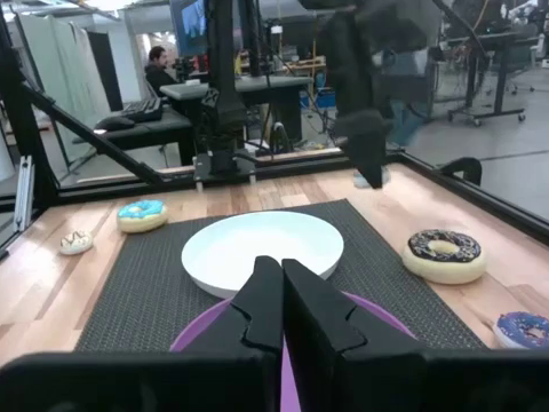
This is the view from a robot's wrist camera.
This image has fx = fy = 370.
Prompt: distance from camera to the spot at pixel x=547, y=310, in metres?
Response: 0.353 metres

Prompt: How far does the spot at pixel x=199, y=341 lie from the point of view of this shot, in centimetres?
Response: 6.0 centimetres

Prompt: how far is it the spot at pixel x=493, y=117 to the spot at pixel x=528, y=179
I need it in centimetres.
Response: 173.7 centimetres

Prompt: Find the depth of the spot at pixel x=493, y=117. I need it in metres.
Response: 4.283 metres

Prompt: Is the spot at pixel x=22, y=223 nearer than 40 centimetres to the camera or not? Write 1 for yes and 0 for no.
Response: 0

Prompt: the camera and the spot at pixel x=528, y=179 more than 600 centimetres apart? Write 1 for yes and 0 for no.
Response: 0

